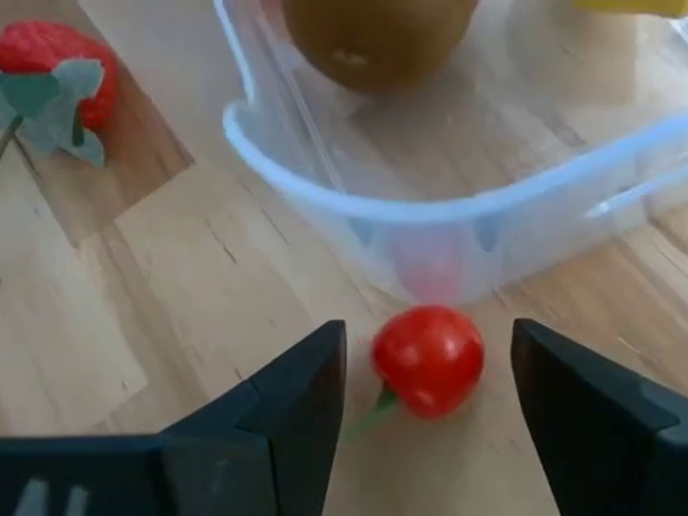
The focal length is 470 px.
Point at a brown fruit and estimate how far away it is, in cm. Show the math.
Pixel: (377, 43)
Edge pixels: (297, 46), (455, 46)
Apparent span = 455 - 297 = 158 px
Actual span ≈ 3.9 cm
Depth = focal length × actual span / apparent span = 470 × 3.9 / 158 = 11.6 cm
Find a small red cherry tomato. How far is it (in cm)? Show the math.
Pixel: (429, 350)
Edge pixels: (392, 318), (469, 395)
Apparent span = √((469 - 392)² + (395 - 318)²) = 109 px
Actual span ≈ 2.5 cm
Depth = focal length × actual span / apparent span = 470 × 2.5 / 109 = 10.8 cm
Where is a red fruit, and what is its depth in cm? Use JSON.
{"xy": [33, 43], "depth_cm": 12.6}
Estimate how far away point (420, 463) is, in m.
0.114
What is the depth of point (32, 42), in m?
0.126
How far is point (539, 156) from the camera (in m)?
0.144
